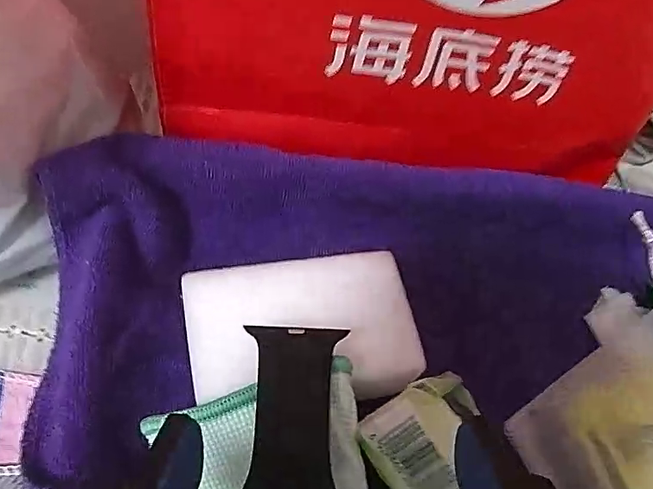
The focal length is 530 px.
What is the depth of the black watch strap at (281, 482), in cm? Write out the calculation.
Physical size ≈ 2.3 cm
Opposite edges: (245, 482), (334, 484)
Size in pixels = √((334 − 245)² + (484 − 482)²) = 89 px
Distance from the camera = focal length × physical size / size in pixels = 530 × 2.3 / 89 = 13.7 cm
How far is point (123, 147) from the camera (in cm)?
19.2
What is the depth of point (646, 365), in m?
0.190
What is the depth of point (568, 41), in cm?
17.3
